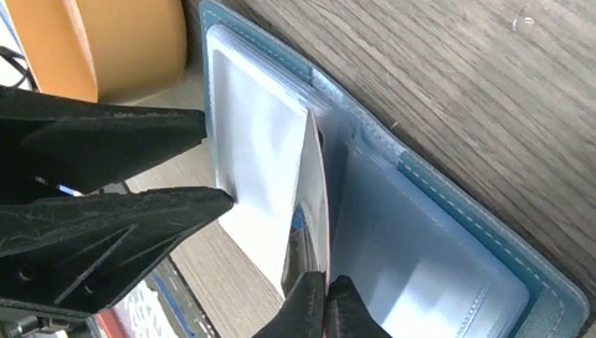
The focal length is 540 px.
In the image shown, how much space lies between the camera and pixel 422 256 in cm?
13.7

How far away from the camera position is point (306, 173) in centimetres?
16.5

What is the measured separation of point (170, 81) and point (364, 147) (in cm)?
12.7

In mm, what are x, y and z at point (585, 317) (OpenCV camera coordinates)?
(60, 31, 105)

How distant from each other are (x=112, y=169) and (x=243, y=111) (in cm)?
8.7

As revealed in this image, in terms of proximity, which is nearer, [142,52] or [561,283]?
[561,283]

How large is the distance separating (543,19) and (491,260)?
5.3 cm

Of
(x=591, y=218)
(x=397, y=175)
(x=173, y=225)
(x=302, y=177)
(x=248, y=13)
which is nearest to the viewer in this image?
(x=591, y=218)

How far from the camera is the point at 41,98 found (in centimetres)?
21.5

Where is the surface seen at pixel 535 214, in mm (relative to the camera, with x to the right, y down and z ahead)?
(51, 10, 112)

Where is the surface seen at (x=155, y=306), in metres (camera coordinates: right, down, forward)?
(-0.139, 0.135, 0.528)

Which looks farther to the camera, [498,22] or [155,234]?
[155,234]

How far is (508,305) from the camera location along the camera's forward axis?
0.12m

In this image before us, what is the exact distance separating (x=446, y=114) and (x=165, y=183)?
24.4 centimetres

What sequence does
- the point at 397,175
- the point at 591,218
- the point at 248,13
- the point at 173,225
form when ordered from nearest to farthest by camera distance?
1. the point at 591,218
2. the point at 397,175
3. the point at 248,13
4. the point at 173,225

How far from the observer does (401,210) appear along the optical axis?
0.454 feet

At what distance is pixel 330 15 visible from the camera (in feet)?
0.50

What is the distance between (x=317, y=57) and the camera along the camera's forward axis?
163 millimetres

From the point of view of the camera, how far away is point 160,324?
1.778ft

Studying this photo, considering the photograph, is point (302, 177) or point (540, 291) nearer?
point (540, 291)

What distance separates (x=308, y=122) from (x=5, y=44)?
77.7 centimetres

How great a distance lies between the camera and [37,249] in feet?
0.67

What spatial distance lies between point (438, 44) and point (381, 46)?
20mm
